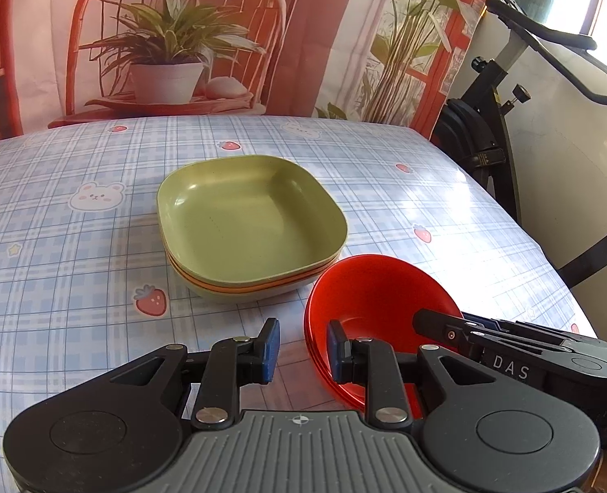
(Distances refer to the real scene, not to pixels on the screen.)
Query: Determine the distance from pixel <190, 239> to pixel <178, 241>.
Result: 1.3 centimetres.
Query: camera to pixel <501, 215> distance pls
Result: 47.0 centimetres.
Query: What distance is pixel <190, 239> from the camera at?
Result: 25.7 centimetres.
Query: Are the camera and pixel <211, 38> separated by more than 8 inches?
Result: Yes.
